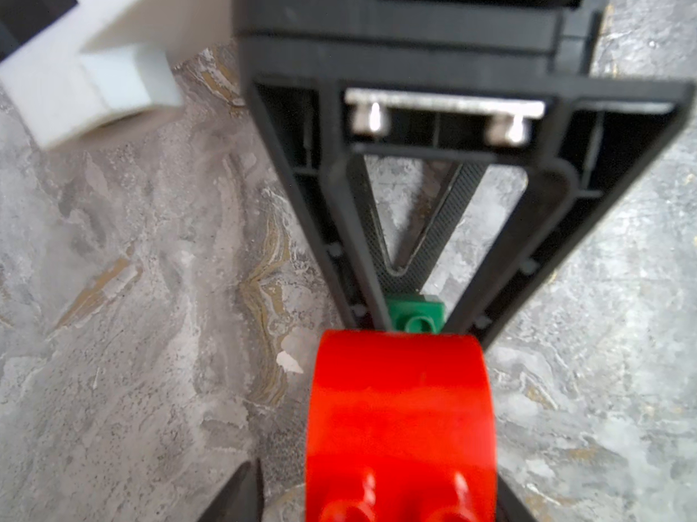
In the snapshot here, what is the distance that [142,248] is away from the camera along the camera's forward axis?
0.567 feet

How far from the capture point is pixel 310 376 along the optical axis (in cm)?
16.4

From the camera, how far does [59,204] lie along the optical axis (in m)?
0.178

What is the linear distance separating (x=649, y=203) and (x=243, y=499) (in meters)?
0.166

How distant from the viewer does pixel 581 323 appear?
14.7 centimetres

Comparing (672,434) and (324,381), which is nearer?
(324,381)

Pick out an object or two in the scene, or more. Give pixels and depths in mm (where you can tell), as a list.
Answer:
- dark green brick [414, 315]
- top red brick [397, 441]: 69 mm

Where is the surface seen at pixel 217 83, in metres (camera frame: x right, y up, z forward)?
(-0.056, 0.071, 0.164)

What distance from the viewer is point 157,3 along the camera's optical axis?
80 mm

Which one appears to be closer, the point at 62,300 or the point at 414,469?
the point at 414,469

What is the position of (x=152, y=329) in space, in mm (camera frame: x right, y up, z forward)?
(-88, -29, 174)

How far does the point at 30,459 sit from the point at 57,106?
0.180 metres

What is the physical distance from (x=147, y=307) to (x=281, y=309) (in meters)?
0.062

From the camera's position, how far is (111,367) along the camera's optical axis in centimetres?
17.8

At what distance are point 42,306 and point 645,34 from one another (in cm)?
27.8

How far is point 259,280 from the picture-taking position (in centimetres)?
16.5

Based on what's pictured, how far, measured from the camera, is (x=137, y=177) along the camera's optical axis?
172 millimetres

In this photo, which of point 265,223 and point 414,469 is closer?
point 414,469
